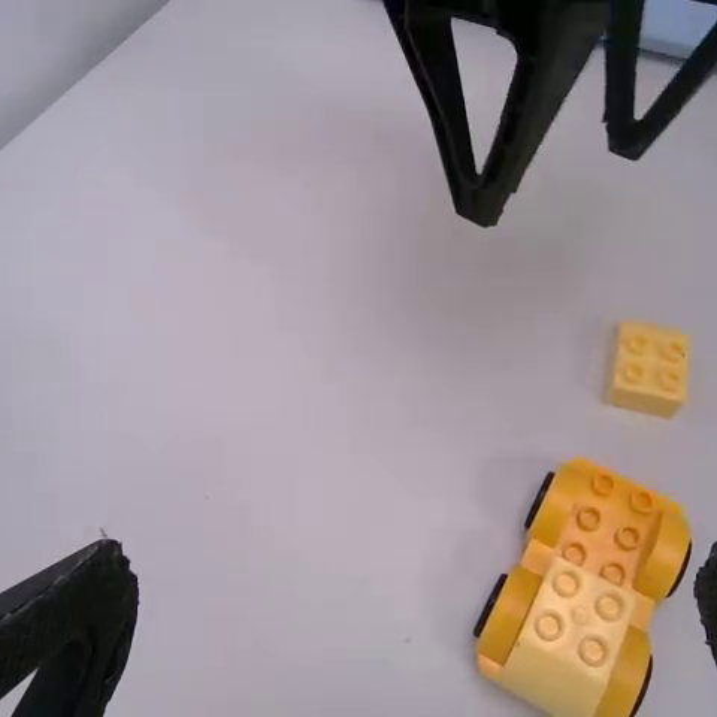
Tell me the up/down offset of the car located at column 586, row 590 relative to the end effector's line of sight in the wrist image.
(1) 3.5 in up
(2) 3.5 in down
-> 2
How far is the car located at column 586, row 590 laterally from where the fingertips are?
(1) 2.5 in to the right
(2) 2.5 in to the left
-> 1
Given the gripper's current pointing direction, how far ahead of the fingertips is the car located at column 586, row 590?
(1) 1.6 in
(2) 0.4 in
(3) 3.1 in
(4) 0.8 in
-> 3
